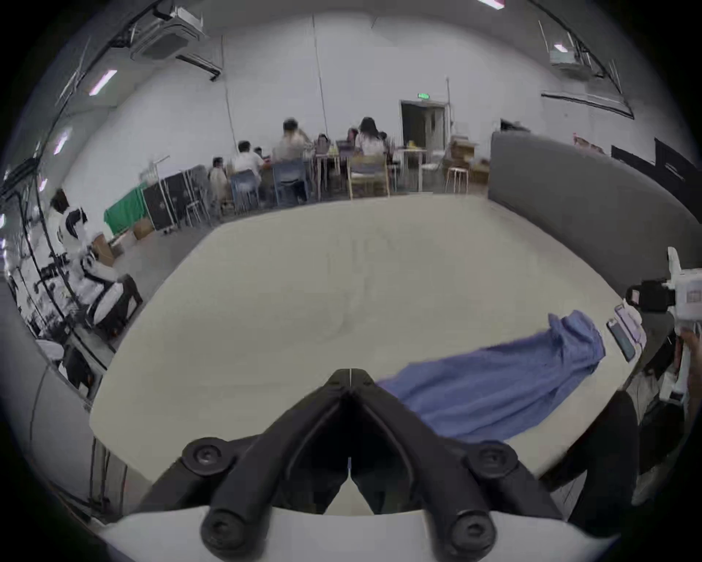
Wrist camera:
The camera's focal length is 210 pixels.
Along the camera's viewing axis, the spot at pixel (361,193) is 349 cm out.
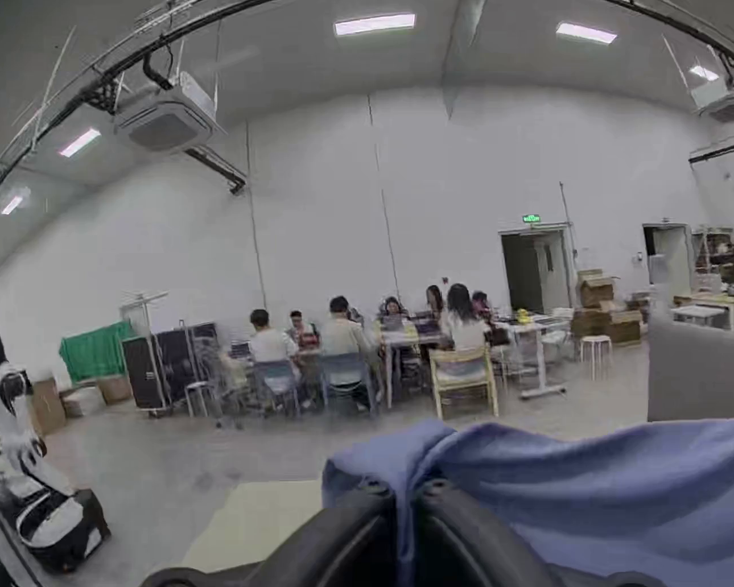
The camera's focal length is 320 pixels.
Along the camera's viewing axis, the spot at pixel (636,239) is 557 cm out.
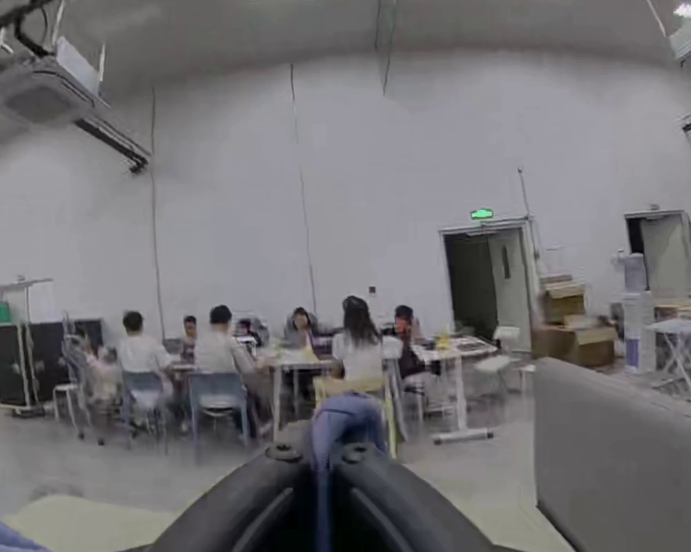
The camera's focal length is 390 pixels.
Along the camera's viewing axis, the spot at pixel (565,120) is 631 cm out.
